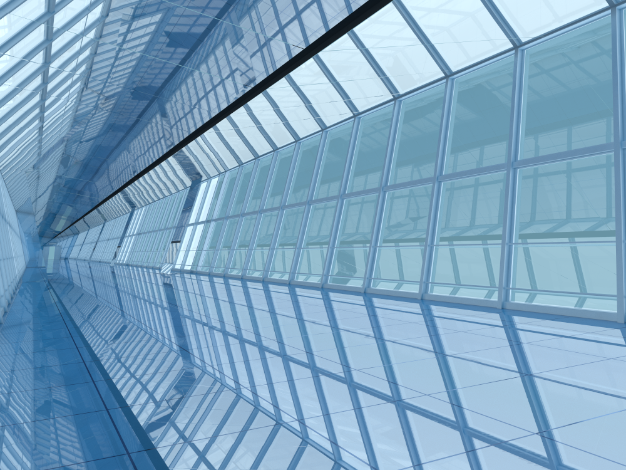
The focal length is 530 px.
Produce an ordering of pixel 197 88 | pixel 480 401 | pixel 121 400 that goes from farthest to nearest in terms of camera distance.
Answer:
pixel 197 88
pixel 121 400
pixel 480 401

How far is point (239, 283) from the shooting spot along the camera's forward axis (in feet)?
55.6

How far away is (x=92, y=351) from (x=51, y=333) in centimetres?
186

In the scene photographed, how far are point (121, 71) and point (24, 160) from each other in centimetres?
1283

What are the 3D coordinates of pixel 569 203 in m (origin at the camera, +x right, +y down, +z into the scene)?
(25.34, -3.08, 53.85)

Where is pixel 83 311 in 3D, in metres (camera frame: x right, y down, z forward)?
(-4.23, 1.32, 10.69)

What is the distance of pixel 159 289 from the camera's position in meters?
15.8

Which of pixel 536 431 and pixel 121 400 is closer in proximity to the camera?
pixel 536 431

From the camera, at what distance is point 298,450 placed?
3311 mm

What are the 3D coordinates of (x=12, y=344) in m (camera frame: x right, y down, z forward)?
(-3.68, 1.26, 7.23)

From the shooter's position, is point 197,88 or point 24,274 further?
point 24,274

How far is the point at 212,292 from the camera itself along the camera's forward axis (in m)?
13.9

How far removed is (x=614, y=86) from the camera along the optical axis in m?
7.55

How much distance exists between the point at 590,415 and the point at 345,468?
1644 mm

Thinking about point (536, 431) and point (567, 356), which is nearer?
point (536, 431)

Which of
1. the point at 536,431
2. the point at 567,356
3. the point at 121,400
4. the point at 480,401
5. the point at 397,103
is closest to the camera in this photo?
the point at 536,431

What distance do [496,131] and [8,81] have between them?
4855cm

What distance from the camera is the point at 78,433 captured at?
3729 millimetres

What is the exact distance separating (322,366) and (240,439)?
6.08 feet

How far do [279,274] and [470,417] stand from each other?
32.8 metres

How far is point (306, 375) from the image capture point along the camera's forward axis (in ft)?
16.4

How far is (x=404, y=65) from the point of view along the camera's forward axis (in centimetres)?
903

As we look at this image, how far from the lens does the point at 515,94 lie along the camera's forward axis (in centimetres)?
934
